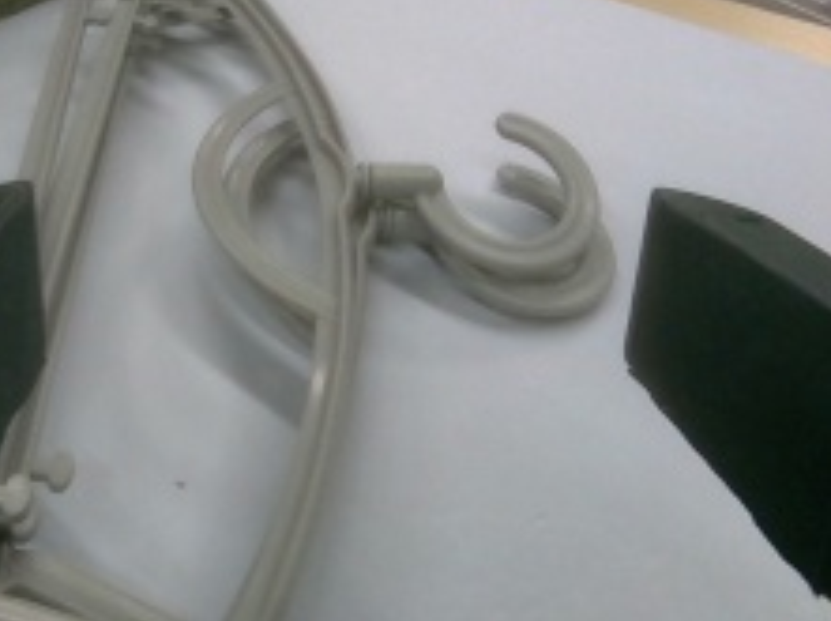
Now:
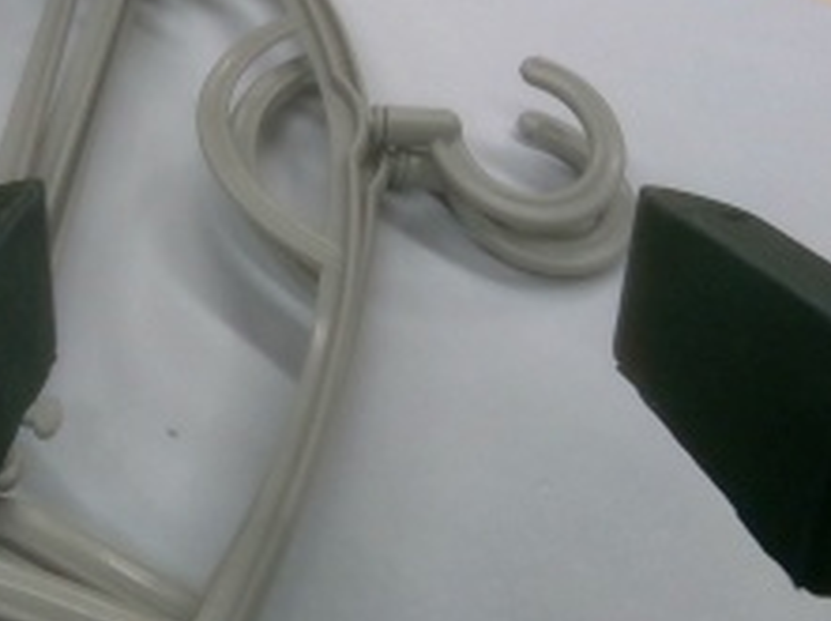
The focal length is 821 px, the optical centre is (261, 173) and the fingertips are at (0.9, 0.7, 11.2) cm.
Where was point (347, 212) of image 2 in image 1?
[339, 264]
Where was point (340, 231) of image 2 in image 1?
[333, 282]
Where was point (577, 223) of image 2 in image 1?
[559, 267]
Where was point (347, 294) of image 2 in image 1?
[342, 342]
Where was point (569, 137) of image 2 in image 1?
[545, 186]
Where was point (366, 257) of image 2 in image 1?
[359, 307]
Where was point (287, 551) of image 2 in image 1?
[296, 587]
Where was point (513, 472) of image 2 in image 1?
[510, 507]
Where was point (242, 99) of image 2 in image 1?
[235, 162]
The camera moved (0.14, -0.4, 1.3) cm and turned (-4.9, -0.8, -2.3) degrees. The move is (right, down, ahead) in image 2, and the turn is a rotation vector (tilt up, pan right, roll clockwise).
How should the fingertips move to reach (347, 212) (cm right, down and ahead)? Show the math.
Same point in image 1: (339, 264)
Lens distortion: small
Corrected for the turn = (339, 264) rotated by (4.9, 0.8, 2.3) degrees = (348, 197)
Disparity in y = 197 - 212 = -15 px
Pixels from centre = 197 - 173 = 24 px
Depth = (focal length * move down - pixels from centre * move ahead) / disparity = (821 * (-0.4) - 24 * 1.3) / (-15) = (-328.4 - 31.2) / (-15) = -359.6 / (-15) = 24.0 cm
Right of the camera = (x - centre x) * depth / focal length = (347 - 261) * 24.0 / 821 = 2.5 cm
Down from the camera = (y - centre y) * depth / focal length = (212 - 173) * 24.0 / 821 = 1.1 cm
Offset = (right, down, depth) - fingertips = (2.5, 1.1, 24.0) - (0.9, 0.7, 11.2) = (1.6, 0.4, 12.8) cm
Would the fingertips close on that exact spot? no
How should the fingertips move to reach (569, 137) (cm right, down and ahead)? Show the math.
Same point in image 1: (545, 186)
Lens distortion: small, but there's too little parallax to triangulate reliably
Depth ≈ 29.2 cm
Right of the camera = (x - centre x) * depth / focal length = (569 - 261) * 29.2 / 821 = 11.0 cm
Down from the camera = (y - centre y) * depth / focal length = (137 - 173) * 29.2 / 821 = -1.3 cm
Offset = (right, down, depth) - fingertips = (11.0, -1.3, 29.2) - (0.9, 0.7, 11.2) = (10.1, -2.0, 18.0) cm
Would the fingertips close on that exact spot? no
